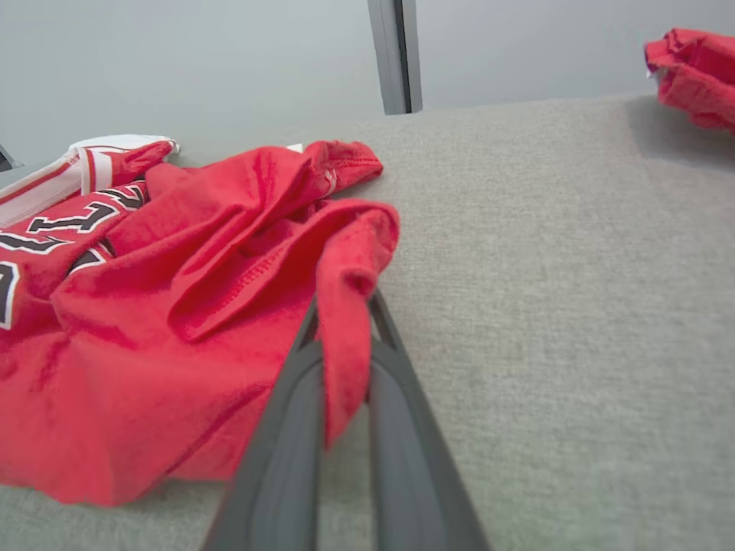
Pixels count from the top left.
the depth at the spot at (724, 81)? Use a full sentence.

Looking through the camera, the spot at (724, 81) is about 18.2 centimeters away.

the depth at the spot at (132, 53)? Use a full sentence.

Looking through the camera, the spot at (132, 53) is about 61.6 centimeters away.

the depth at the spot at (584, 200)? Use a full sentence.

Looking through the camera, the spot at (584, 200) is about 19.3 centimeters away.

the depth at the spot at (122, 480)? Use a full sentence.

Looking through the camera, the spot at (122, 480) is about 11.6 centimeters away.

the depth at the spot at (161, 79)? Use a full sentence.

Looking through the camera, the spot at (161, 79) is about 64.2 centimeters away.

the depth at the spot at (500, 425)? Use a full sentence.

Looking through the camera, the spot at (500, 425) is about 12.4 centimeters away.

